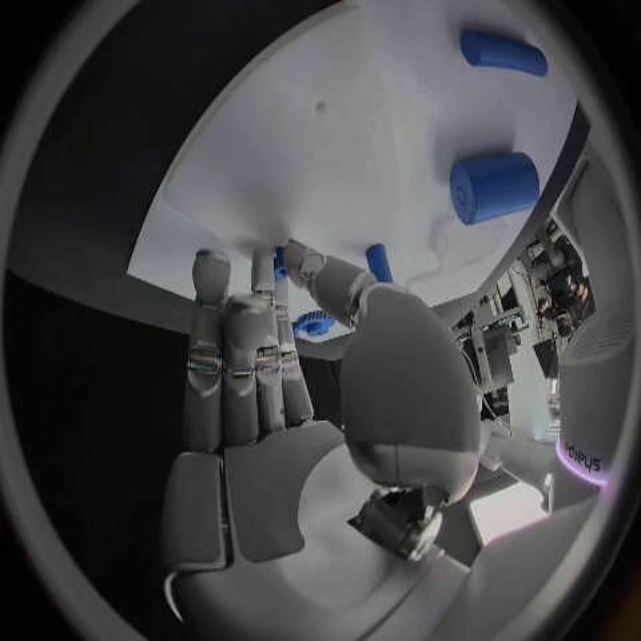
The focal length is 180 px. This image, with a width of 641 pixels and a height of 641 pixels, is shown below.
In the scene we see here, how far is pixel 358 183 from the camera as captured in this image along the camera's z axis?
0.097 m

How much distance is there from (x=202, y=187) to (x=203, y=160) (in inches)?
0.59

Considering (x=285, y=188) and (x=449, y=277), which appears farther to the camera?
(x=449, y=277)

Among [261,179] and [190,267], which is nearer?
[261,179]

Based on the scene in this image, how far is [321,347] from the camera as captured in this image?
573 millimetres

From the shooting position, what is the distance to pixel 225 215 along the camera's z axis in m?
0.100

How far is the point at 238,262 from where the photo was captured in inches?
5.53

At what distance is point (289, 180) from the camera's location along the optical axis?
0.090 m

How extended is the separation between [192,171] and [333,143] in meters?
0.074

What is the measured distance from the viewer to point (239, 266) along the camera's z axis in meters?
0.146

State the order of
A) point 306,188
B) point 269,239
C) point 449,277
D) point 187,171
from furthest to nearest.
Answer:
point 449,277
point 269,239
point 306,188
point 187,171

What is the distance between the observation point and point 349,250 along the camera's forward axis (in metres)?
0.155

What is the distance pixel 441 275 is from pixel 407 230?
11.5 centimetres

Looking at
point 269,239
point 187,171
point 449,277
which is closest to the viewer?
point 187,171

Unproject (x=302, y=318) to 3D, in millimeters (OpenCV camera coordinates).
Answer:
(-23, 0, 274)

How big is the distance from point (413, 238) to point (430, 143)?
82mm

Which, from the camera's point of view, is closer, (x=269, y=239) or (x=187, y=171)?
(x=187, y=171)

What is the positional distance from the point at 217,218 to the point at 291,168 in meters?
0.056

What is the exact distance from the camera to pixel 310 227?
12.5 centimetres

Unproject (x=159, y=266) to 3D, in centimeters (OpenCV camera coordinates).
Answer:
(-14.6, -3.8, 12.5)

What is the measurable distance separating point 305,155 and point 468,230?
167 mm

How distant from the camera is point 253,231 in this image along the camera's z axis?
11.8 centimetres

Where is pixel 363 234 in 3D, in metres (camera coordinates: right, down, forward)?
(0.038, -0.055, 0.139)
